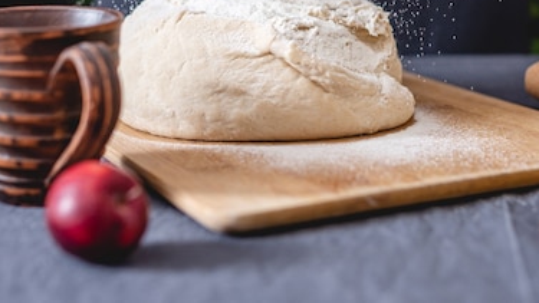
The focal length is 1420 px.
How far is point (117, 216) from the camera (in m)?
0.67
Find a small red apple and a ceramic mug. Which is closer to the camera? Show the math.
Small red apple: at (97, 211), depth: about 66.5 cm
Ceramic mug: at (36, 91), depth: about 73.7 cm
Depths: 66.5 < 73.7
Closer to the camera: small red apple
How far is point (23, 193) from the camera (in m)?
0.76
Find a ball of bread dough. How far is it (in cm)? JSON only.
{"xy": [258, 65], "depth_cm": 87.8}
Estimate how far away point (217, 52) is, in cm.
88.4
